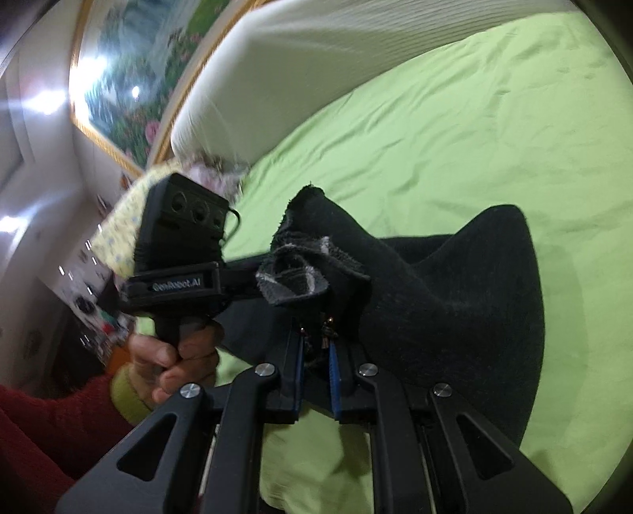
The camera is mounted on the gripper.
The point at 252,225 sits 531 mm from the camera.
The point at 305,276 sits 103 mm from the camera.
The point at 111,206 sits 1555 mm from the camera.
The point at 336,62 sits 396 mm from the camera.
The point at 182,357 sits 146 mm from the camera.
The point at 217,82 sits 483 mm from the camera.
